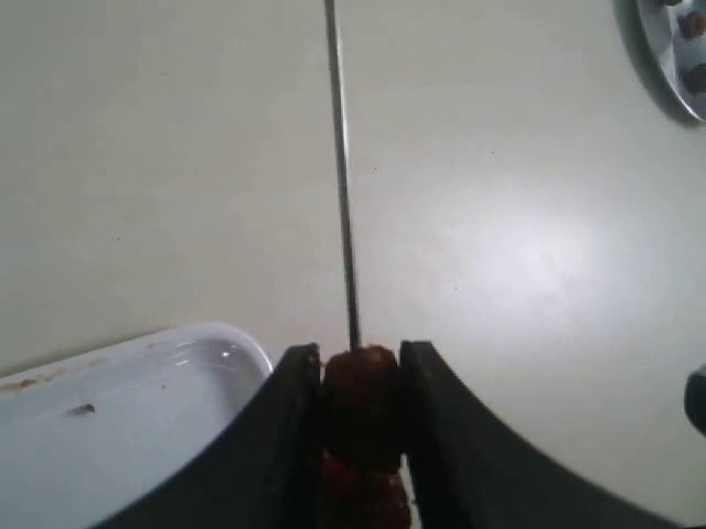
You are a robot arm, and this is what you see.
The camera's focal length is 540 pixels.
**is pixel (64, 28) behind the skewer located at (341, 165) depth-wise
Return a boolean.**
False

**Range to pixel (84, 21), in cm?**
About 22.4 cm.

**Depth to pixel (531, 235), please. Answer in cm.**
About 37.9 cm.

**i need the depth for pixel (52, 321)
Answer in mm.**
About 196 mm.

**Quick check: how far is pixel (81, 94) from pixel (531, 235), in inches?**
About 11.3 in.

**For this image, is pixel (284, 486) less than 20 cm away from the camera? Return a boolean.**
True

